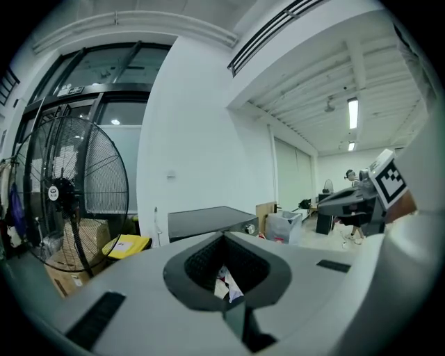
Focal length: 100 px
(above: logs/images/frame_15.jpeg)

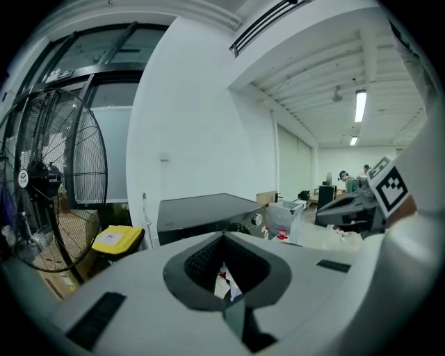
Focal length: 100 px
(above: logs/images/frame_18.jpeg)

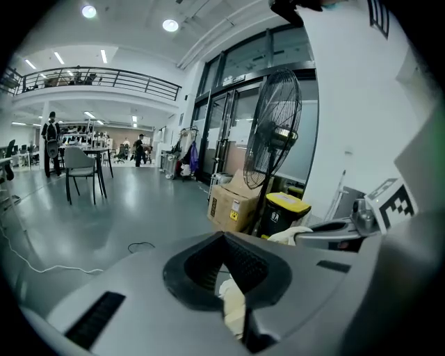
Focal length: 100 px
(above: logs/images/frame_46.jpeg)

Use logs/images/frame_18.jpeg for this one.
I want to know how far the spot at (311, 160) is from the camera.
around 3.95 meters
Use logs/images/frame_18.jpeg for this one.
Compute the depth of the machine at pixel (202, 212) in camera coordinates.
around 0.53 meters
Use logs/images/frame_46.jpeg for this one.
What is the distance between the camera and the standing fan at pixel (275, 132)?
around 0.57 meters
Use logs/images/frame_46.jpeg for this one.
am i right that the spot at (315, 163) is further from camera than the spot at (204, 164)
no
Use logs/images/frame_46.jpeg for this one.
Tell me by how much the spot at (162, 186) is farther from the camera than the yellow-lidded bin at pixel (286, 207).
around 1.32 meters
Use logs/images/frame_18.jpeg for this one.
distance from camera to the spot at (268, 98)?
around 1.73 meters
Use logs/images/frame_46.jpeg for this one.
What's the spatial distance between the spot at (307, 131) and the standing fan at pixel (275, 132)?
around 1.17 meters
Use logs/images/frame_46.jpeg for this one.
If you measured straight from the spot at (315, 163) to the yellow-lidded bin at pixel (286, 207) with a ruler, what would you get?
around 0.61 meters
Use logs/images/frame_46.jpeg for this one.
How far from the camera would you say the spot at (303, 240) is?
around 0.13 meters
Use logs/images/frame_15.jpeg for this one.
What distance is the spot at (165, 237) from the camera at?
around 1.05 meters
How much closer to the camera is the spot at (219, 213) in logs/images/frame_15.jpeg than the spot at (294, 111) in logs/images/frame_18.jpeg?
1.22 meters
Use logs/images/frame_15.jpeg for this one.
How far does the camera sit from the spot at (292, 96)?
around 1.43 meters
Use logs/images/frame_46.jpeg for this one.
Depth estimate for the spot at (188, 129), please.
around 2.86 meters
